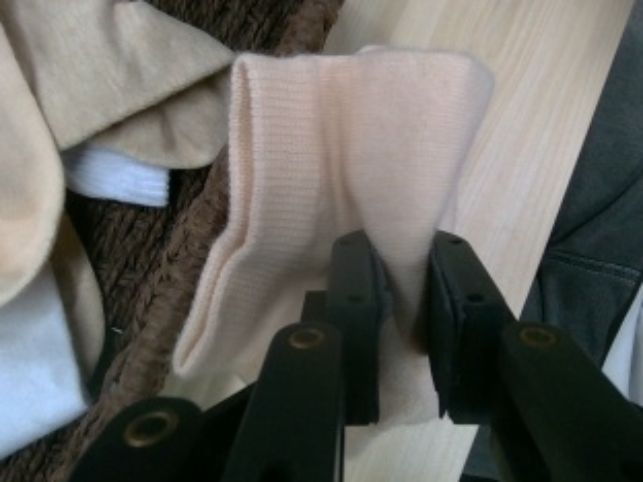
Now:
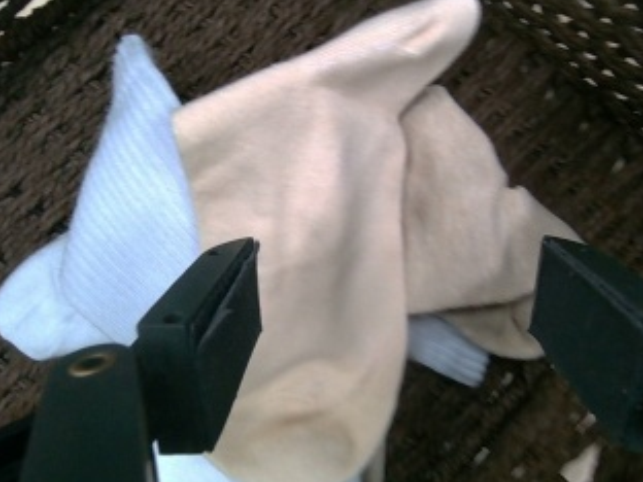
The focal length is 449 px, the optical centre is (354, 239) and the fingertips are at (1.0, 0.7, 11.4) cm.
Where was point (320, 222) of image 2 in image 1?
out of view
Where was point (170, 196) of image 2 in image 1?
out of view
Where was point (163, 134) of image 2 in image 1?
out of view
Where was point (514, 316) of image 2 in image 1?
[176, 128]
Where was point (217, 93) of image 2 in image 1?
out of view
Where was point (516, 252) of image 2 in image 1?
[142, 60]
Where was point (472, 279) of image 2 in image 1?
[103, 95]
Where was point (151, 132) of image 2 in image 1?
out of view
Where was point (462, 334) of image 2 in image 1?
[130, 157]
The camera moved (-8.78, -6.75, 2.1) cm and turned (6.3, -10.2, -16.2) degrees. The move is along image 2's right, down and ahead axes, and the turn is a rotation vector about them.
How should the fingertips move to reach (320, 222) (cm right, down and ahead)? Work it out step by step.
Match in image 1: out of view, so can't triangulate
Depth by eye ≈ 14.2 cm
Right of the camera = (x − centre x) × depth / focal length = (320 − 354) × 14.2 / 449 = -1.1 cm
Down from the camera = (y − centre y) × depth / focal length = (222 − 239) × 14.2 / 449 = -0.5 cm
From the fingertips = (right, down, depth) − fingertips = (-1.1, -0.5, 14.2) − (1.0, 0.7, 11.4) = (-2.1, -1.2, 2.8) cm
Between the fingers? no
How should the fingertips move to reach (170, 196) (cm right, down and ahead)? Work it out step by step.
Match in image 1: out of view, so can't triangulate
Depth by eye ≈ 14.3 cm
Right of the camera = (x − centre x) × depth / focal length = (170 − 354) × 14.3 / 449 = -5.9 cm
Down from the camera = (y − centre y) × depth / focal length = (196 − 239) × 14.3 / 449 = -1.4 cm
From the fingertips = (right, down, depth) − fingertips = (-5.9, -1.4, 14.3) − (1.0, 0.7, 11.4) = (-6.9, -2.1, 2.9) cm
Between the fingers? no
